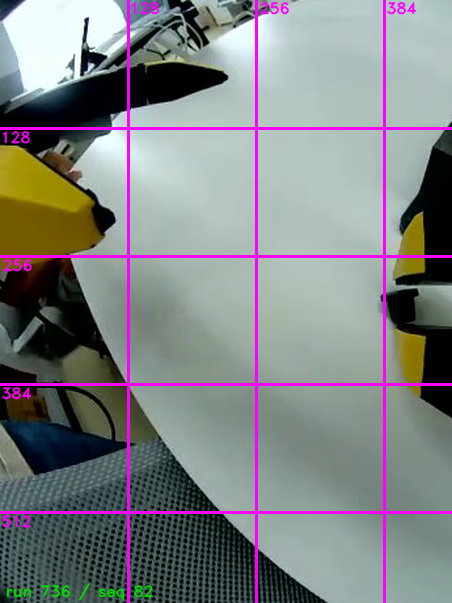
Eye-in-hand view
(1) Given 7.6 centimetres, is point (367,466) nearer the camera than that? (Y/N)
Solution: N
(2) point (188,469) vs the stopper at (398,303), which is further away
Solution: point (188,469)
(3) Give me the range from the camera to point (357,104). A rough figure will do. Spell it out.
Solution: seventeen centimetres
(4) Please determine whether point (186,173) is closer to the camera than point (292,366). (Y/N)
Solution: N
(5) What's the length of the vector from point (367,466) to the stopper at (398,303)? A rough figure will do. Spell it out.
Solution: eight centimetres
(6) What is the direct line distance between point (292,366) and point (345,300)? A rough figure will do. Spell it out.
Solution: four centimetres
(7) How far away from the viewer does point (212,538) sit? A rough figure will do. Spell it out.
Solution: thirteen centimetres
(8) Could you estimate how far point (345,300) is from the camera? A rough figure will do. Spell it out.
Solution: thirteen centimetres
